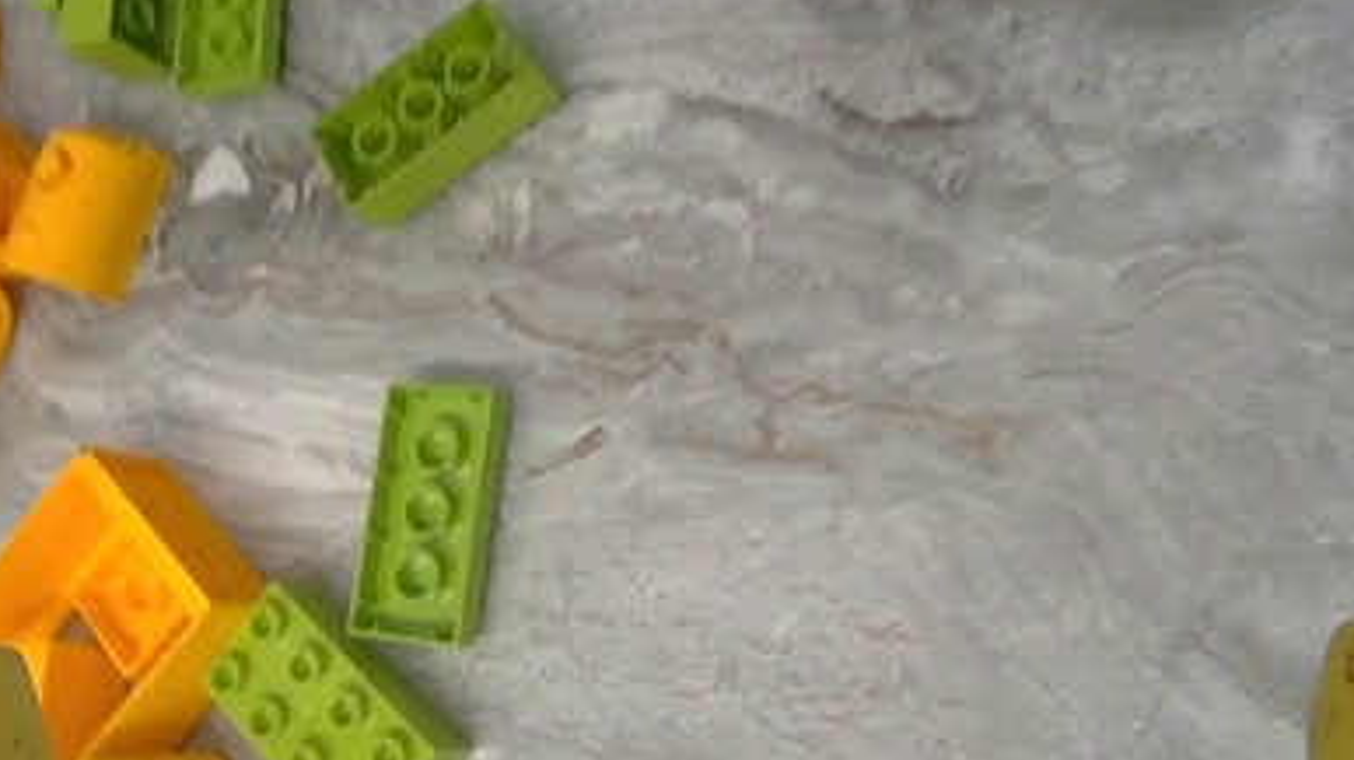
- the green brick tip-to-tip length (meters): 0.066
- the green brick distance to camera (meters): 0.350
